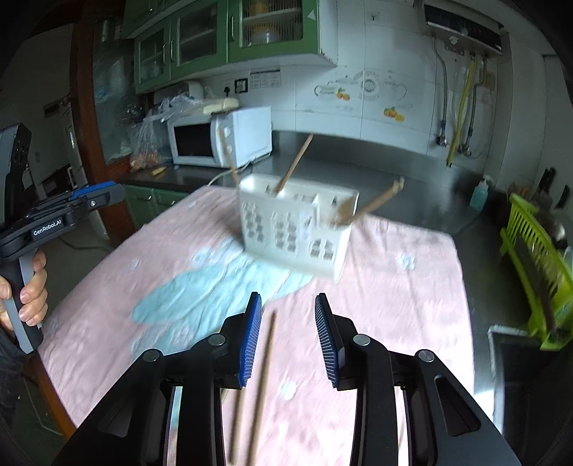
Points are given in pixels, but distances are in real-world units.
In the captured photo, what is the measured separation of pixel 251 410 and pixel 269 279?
8.87 inches

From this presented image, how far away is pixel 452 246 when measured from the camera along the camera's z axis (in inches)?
17.78

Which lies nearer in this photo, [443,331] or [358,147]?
[443,331]

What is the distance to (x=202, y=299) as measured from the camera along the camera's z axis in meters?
0.35

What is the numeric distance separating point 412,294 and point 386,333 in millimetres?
104

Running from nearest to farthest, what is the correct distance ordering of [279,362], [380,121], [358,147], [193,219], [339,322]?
1. [339,322]
2. [279,362]
3. [193,219]
4. [380,121]
5. [358,147]

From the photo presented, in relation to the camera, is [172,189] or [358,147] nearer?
[172,189]

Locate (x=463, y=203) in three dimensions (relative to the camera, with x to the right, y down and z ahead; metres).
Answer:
(0.778, -0.178, 0.719)

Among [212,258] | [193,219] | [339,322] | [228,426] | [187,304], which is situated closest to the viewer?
[339,322]

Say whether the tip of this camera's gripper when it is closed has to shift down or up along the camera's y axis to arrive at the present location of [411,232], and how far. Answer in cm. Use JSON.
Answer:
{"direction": "up", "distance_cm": 6.6}

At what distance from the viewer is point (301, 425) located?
0.641 feet

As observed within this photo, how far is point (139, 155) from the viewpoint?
3.279 ft

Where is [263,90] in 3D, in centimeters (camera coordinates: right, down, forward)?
(-11.6, -80.5, 95.2)

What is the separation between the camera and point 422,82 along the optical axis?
634mm

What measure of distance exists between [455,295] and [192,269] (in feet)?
1.73

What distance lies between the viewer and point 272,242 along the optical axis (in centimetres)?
38.5

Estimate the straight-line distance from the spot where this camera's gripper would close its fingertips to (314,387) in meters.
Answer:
0.18

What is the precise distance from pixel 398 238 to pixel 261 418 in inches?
18.30

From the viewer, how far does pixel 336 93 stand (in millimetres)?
842

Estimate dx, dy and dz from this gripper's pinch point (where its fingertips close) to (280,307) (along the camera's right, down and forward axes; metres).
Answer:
(-0.010, 0.064, 0.211)

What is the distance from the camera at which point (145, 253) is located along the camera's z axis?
44.1 centimetres

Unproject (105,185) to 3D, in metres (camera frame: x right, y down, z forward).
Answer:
(-0.185, -0.060, 0.165)

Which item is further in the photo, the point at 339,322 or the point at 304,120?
the point at 304,120

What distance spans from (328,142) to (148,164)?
1.00m

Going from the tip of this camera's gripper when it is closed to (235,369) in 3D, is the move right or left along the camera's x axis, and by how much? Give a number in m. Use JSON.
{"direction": "left", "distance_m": 0.018}

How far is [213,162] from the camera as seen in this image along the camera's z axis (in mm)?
900

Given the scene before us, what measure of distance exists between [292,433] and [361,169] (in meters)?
0.99
